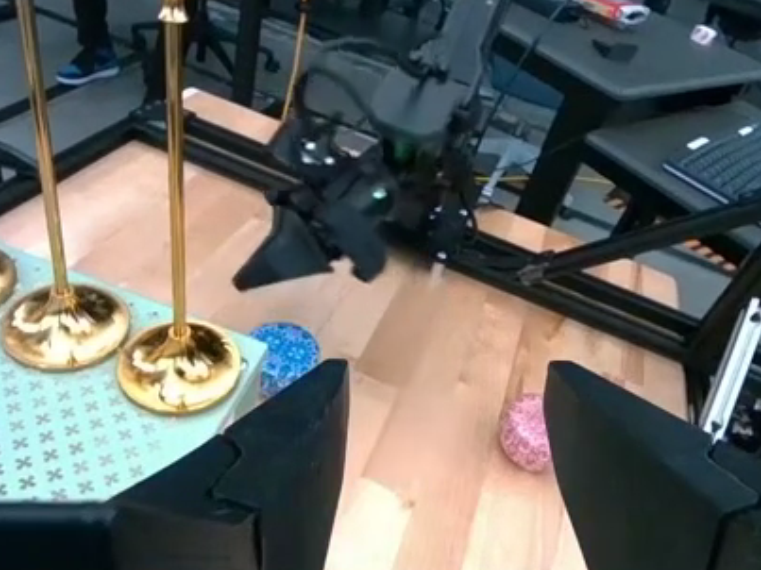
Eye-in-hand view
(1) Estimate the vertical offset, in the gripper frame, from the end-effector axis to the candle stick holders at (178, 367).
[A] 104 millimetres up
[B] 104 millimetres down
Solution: B
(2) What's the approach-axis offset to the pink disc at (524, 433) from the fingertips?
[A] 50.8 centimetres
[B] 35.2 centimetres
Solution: B
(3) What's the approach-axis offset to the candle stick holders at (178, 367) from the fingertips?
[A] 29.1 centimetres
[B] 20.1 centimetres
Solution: B
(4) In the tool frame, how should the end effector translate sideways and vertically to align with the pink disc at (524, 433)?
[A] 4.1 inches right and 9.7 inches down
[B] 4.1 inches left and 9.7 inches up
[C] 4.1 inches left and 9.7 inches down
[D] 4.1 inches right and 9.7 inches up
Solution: A
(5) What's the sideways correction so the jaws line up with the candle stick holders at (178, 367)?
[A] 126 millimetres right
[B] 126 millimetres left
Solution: B
